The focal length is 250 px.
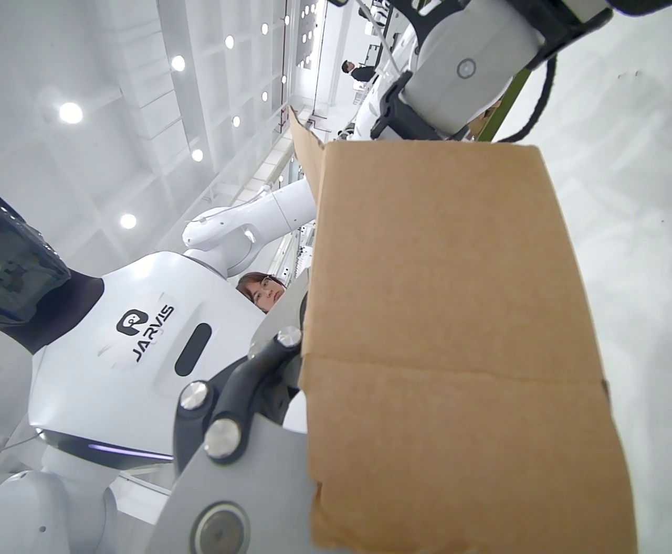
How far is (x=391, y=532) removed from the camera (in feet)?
0.138

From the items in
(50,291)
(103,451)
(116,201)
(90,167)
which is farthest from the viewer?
(116,201)

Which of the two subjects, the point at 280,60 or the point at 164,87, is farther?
the point at 280,60

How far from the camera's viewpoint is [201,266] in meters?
0.407

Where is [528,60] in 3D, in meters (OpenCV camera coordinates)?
(0.090, -0.091, 0.099)

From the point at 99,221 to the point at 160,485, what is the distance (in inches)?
196.41

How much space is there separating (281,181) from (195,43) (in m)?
3.121

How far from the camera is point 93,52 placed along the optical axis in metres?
3.114

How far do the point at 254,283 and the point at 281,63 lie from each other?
7.497 metres

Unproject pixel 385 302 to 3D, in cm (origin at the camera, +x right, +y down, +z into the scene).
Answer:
(1.5, 0.9, 6.2)

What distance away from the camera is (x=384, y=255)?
68 mm

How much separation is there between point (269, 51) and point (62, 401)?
7.672m

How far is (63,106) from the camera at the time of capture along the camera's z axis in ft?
10.036

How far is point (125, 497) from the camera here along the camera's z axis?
3812 millimetres

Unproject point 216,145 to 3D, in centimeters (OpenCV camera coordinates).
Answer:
(-243.3, -264.9, 547.1)

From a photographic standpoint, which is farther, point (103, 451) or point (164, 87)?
point (164, 87)

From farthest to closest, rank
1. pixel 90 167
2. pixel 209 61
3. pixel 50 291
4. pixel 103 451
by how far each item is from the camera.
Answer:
1. pixel 209 61
2. pixel 90 167
3. pixel 50 291
4. pixel 103 451

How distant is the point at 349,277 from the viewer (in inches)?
2.60

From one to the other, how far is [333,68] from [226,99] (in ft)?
9.193

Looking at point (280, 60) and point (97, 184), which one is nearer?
point (97, 184)

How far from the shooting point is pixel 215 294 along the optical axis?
374 mm

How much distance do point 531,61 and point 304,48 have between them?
7956 mm

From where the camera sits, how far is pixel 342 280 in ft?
0.216
